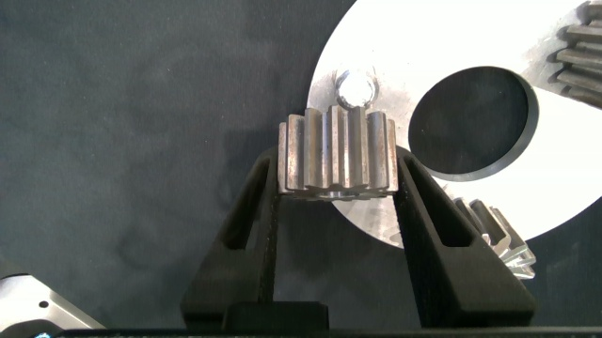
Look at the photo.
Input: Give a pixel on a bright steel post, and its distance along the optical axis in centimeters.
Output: (356, 88), 10 centimeters
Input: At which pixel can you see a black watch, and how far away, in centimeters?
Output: no black watch in this image
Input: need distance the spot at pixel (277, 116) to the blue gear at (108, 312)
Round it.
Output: blue gear not visible
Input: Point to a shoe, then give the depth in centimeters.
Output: no shoe in this image
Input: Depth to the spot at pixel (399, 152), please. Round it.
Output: around 11 centimeters
